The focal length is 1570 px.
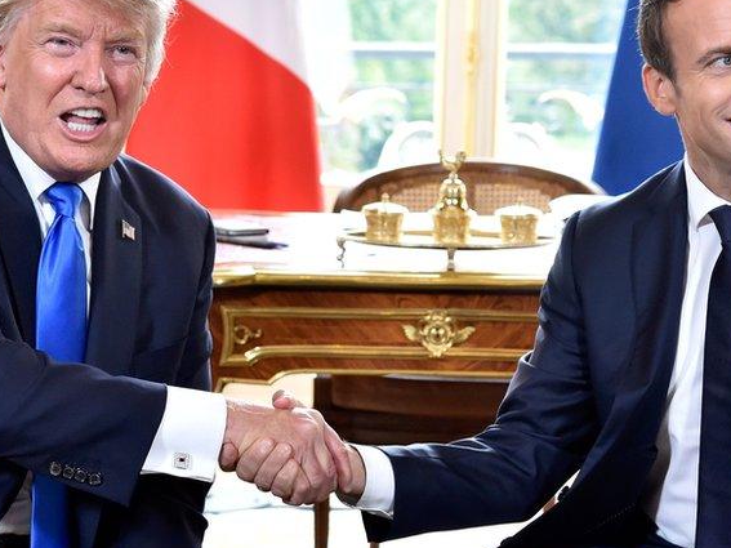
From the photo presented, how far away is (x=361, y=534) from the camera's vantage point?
4467 millimetres

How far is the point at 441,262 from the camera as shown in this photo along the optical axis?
3225 millimetres

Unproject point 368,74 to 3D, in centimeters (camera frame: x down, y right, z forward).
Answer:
(-77, 1, 608)

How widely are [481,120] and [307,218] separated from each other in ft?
7.05

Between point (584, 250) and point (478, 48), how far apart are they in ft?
12.0

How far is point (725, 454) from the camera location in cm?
211

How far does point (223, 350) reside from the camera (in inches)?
121

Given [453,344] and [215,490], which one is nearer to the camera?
[453,344]

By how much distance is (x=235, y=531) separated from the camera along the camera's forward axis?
176 inches

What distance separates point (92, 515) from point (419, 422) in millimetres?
1506

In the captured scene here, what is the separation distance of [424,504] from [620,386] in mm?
327

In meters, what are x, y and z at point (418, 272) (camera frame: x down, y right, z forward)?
(0.00, 0.10, 3.08)

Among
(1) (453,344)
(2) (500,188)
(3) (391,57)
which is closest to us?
(1) (453,344)

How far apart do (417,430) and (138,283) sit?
1.45m

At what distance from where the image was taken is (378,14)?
603 centimetres

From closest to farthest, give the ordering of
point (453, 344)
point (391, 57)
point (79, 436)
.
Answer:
1. point (79, 436)
2. point (453, 344)
3. point (391, 57)

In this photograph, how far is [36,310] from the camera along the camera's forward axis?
7.26ft

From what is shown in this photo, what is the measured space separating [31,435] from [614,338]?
0.83 meters

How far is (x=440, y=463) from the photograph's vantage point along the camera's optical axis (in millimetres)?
2283

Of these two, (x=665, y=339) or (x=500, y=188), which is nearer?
(x=665, y=339)

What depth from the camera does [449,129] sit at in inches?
235

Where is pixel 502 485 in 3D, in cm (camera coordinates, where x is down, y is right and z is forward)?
(31, 20, 229)
